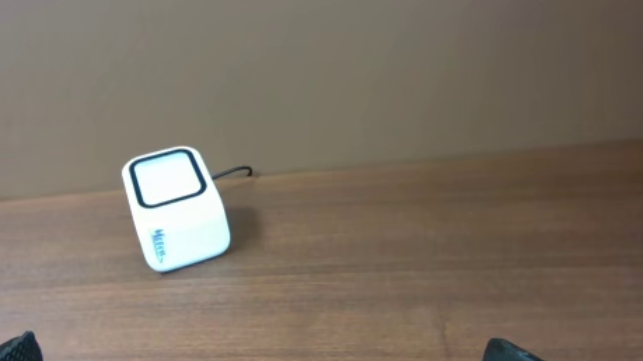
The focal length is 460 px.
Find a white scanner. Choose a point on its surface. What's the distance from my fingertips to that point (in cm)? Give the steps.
Where the fingertips would meet: pixel (259, 360), depth ≈ 9.5 cm
White scanner: pixel (175, 203), depth ≈ 45.7 cm
Ahead = object depth - fingertip depth = 45.7 - 9.5 = 36.2 cm
Right of the fingertips ≈ -8.4 cm
Down from the fingertips ≈ -2.5 cm
Straight-line distance = √(ahead² + right² + down²) = √(36.2² + (-8.4)² + (-2.5)²) = 37.2 cm
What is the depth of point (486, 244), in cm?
41.8
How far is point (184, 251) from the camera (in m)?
0.46
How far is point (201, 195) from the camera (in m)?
0.47
